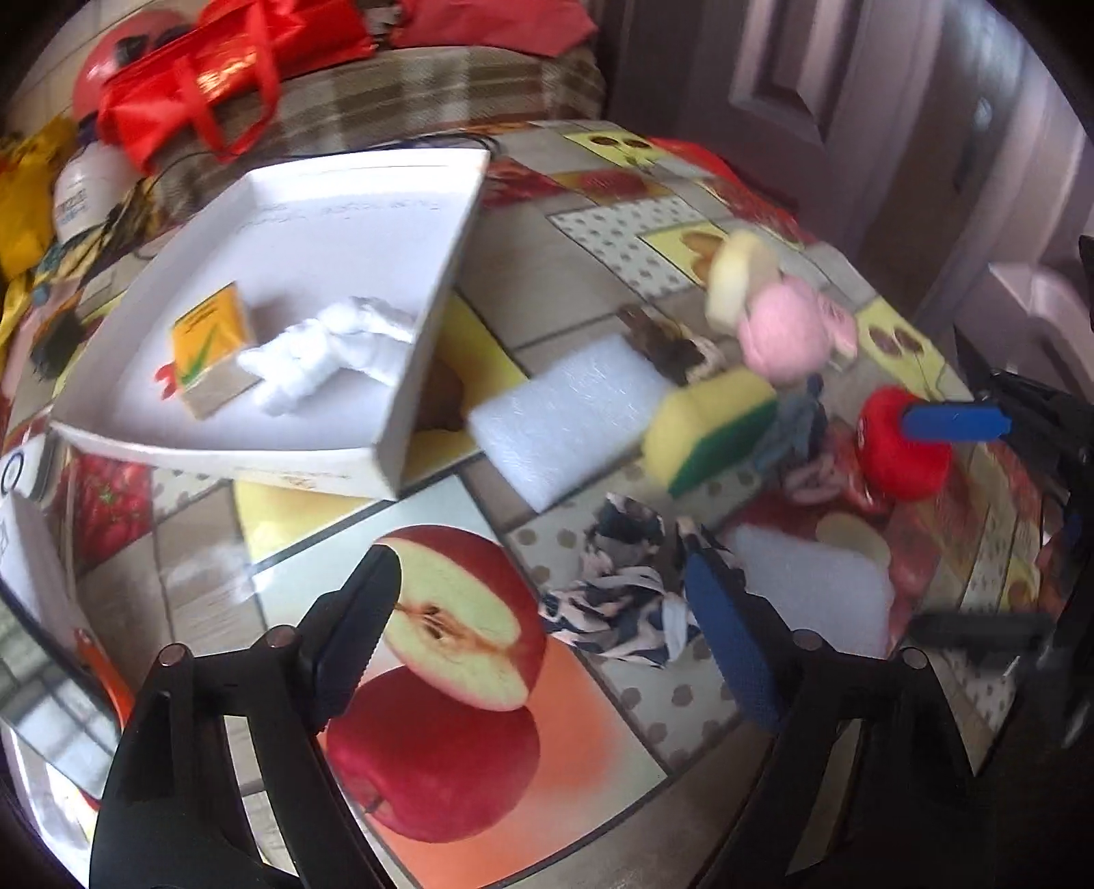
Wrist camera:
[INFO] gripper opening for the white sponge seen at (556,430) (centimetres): 4.9
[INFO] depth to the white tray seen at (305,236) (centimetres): 26.7
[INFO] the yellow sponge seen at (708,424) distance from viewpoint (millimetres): 154
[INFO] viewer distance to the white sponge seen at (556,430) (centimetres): 17.0
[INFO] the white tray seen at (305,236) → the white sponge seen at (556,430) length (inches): 10.6
